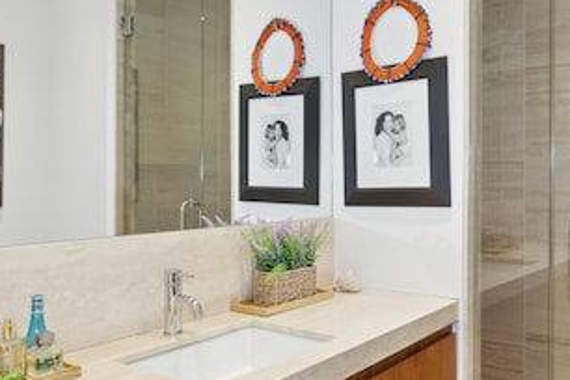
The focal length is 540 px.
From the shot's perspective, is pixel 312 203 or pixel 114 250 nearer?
pixel 114 250

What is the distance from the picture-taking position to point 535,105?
6.43 ft

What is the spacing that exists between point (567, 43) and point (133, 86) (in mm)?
1667

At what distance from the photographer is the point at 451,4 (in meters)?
1.81

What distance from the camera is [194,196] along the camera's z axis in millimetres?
1764

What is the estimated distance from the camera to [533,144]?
1945 mm

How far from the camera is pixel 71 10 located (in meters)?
1.47

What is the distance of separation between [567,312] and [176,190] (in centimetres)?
161

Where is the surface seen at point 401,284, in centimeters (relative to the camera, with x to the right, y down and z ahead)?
(44, 35, 195)

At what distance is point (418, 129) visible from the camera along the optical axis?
1898 millimetres

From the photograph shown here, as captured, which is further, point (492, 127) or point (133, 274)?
point (492, 127)

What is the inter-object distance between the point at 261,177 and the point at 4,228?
0.86 metres

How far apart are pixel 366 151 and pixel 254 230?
525 millimetres

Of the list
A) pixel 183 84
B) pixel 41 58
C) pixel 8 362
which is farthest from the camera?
pixel 183 84

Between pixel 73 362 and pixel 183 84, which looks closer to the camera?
pixel 73 362

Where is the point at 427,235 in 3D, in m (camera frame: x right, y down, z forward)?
(0.52, 0.16, 1.88)

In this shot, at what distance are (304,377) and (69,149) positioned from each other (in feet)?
2.72

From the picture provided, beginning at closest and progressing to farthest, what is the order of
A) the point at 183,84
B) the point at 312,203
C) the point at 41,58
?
the point at 41,58 < the point at 183,84 < the point at 312,203

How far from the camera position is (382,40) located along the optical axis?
1.99 m

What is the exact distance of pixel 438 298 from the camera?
1.82 metres

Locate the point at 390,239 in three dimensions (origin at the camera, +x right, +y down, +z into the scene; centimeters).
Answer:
(40, 18, 198)

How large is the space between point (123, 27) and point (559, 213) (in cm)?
163

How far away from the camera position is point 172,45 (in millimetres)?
1705
